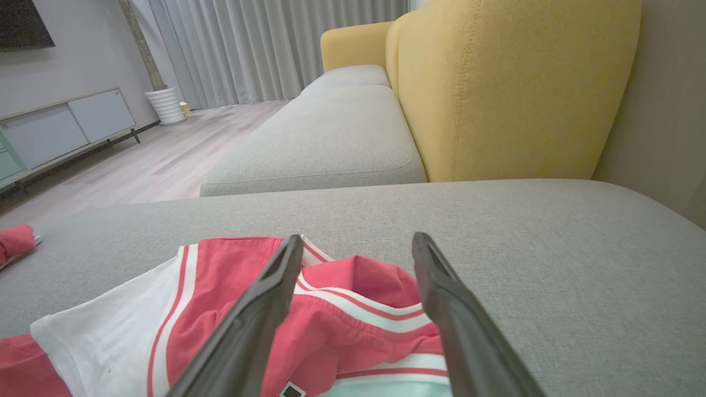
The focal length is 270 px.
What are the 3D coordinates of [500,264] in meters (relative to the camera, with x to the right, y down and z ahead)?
(0.146, 0.043, 0.268)

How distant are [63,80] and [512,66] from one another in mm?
3352

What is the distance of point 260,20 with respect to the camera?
10.349 feet

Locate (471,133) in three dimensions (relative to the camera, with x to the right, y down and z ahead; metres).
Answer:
(0.220, -0.161, 0.500)

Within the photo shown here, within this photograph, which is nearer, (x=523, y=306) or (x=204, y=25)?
(x=523, y=306)

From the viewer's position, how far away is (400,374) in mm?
164

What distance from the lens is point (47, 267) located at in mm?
353

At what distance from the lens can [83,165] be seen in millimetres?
2151

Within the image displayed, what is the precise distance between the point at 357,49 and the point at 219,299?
2.84 metres

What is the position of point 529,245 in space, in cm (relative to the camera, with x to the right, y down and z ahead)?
(18.9, 2.6, 28.8)

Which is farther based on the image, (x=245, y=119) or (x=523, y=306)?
(x=245, y=119)

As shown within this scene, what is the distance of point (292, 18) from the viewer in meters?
3.15

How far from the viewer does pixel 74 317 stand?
192mm

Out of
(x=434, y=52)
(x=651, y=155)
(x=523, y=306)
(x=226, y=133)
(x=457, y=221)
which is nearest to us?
(x=523, y=306)

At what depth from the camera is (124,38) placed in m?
2.74

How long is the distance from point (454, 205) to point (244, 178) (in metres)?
0.49

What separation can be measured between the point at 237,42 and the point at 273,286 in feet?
13.59

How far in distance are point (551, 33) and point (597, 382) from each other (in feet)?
1.55

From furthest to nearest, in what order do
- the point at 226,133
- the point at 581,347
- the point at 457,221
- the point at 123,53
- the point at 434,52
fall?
1. the point at 123,53
2. the point at 226,133
3. the point at 434,52
4. the point at 457,221
5. the point at 581,347

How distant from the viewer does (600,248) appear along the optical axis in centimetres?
27.6

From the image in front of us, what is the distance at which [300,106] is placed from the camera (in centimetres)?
111.4

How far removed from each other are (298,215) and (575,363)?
1.072 feet

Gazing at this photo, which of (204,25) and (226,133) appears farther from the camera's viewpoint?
(204,25)
